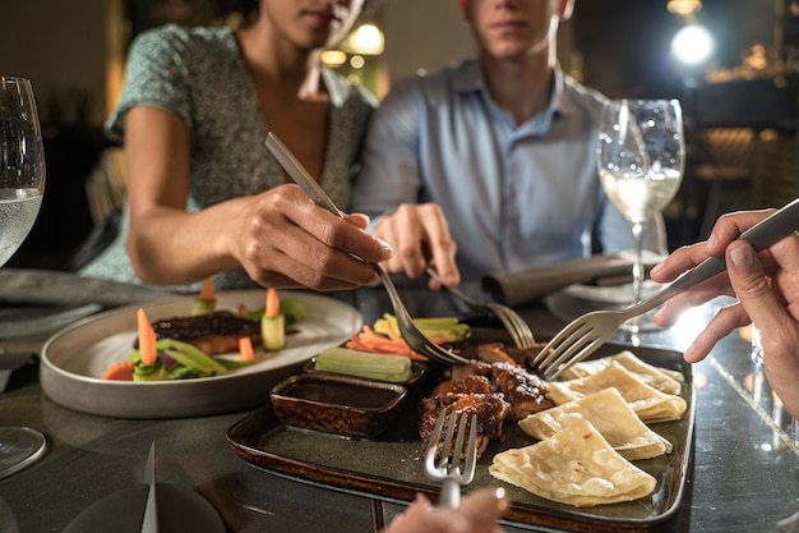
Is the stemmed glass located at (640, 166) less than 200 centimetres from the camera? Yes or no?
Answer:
Yes
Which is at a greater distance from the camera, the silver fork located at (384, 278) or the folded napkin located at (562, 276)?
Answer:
folded napkin
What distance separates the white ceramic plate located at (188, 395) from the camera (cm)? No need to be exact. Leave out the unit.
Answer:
77
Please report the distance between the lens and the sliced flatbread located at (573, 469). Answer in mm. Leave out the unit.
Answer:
671
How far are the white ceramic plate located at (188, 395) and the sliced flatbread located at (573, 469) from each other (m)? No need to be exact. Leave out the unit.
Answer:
0.27
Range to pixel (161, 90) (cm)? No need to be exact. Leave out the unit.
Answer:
120
